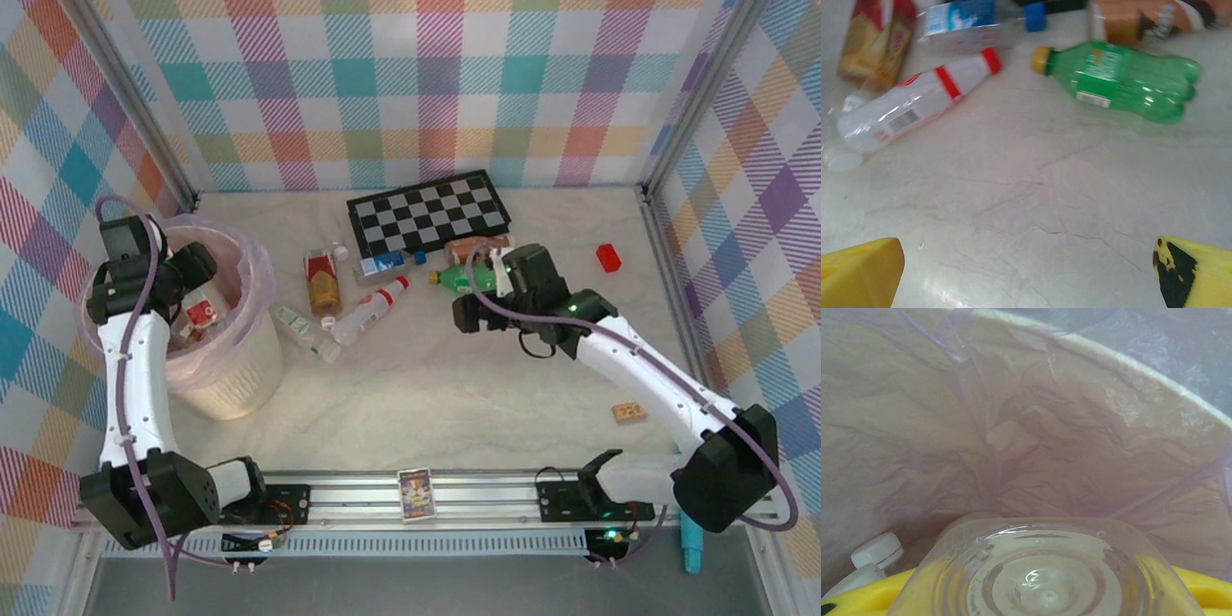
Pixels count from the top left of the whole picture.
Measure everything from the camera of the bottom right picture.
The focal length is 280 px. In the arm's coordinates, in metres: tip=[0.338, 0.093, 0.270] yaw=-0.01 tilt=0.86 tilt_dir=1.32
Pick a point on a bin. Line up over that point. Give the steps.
Bin: pixel (1152, 387)
Going straight down, the gripper lands at: (1044, 573)
Offset right in the picture: about 0.018 m
Offset up in the picture: about 0.046 m
Picture right, in the arm's axes = (cos(yaw), sin(yaw)) = (cos(-0.01), sin(-0.01)) = (1.000, -0.010)
Picture up, in the arm's axes = (-sin(yaw), cos(yaw)) = (0.010, 1.000)
Move = offset right * picture right + offset up * picture up = 0.018 * (1.000, -0.010) + 0.046 * (0.010, 1.000) = (0.018, 0.046) m
New position = tip + move = (0.338, 0.093) + (0.018, 0.046) = (0.356, 0.139) m
Length of the move = sqrt(0.018^2 + 0.046^2) = 0.049 m
Already lined up (within 0.02 m)? 0.049 >= 0.02, so no
